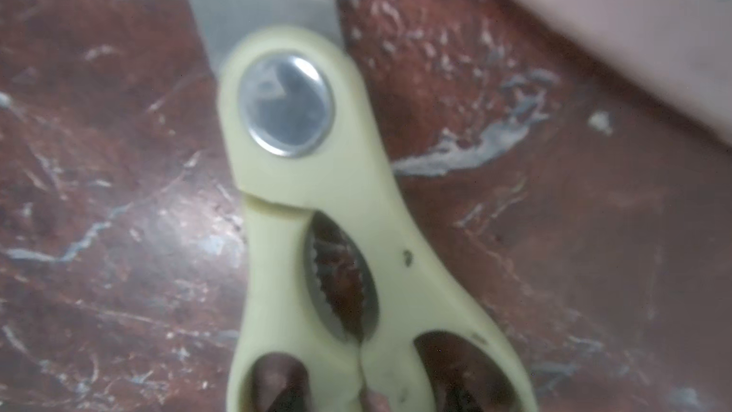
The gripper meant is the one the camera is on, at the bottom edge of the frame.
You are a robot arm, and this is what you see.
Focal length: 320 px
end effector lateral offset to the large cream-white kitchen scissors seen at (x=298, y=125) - Left by 0.013 metres
